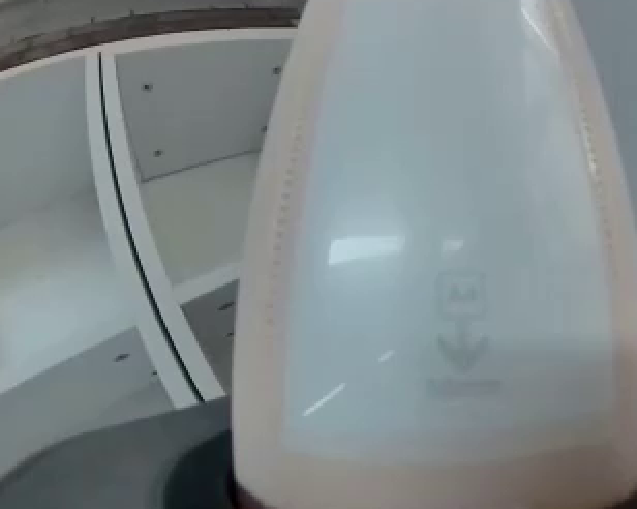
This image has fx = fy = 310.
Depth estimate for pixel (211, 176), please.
Looks like 57.6 cm.
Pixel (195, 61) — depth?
Looks like 38.7 cm.
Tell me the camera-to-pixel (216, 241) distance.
That's 54.2 cm.
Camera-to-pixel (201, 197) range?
About 56.0 cm from the camera.
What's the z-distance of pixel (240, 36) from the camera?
I'd say 38.7 cm.
